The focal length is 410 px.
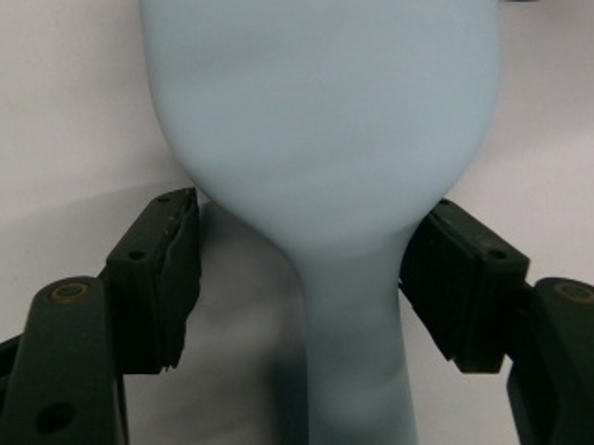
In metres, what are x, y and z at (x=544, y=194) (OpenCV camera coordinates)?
(0.074, -0.008, 0.125)

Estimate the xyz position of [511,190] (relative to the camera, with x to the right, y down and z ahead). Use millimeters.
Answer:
(63, -9, 123)

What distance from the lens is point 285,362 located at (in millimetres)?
110

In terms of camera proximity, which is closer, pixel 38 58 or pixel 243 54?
pixel 243 54

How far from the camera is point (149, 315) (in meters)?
0.066

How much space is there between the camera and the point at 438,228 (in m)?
0.080

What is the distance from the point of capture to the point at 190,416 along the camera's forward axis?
10.4 centimetres

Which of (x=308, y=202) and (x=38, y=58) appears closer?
(x=308, y=202)

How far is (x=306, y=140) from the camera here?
68 millimetres

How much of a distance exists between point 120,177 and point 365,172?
0.066 meters

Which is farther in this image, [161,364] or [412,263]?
[412,263]

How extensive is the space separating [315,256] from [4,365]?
53 mm

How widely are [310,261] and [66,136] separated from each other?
7.3 centimetres

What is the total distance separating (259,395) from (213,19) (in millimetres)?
91

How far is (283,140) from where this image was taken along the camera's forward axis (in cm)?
6.8

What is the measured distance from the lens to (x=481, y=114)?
0.073 meters

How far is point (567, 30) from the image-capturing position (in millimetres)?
127

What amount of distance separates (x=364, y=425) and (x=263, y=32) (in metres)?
0.074

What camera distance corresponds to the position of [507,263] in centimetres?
6.8

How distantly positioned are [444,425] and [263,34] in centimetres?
11.3

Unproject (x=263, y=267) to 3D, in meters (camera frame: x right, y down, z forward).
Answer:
(-0.009, 0.012, 0.109)
